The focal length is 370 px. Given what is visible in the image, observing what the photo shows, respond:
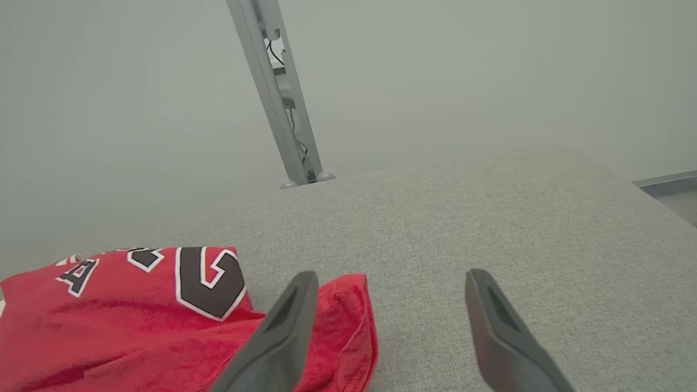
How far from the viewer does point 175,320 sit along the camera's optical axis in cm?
22.9

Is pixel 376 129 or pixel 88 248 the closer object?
pixel 88 248

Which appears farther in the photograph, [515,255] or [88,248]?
[88,248]

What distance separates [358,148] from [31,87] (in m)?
0.55

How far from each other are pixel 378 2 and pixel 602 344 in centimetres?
60.2

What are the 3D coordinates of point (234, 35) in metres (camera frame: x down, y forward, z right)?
(-0.255, 0.647, -0.180)

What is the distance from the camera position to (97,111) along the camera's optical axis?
682 mm

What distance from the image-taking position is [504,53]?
67.1 centimetres

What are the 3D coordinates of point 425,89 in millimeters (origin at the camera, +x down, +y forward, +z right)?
(-195, 697, 142)

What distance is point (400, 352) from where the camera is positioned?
0.709 ft

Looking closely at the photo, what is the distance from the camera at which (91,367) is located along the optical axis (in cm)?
20.1

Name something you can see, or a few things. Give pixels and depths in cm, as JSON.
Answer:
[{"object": "garment", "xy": [119, 338], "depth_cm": 21.4}]

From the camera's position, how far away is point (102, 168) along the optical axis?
724mm

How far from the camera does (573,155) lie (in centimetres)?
40.8

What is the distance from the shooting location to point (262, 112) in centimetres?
70.2

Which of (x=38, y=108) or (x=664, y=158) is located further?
(x=664, y=158)

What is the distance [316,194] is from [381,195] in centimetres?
8.0
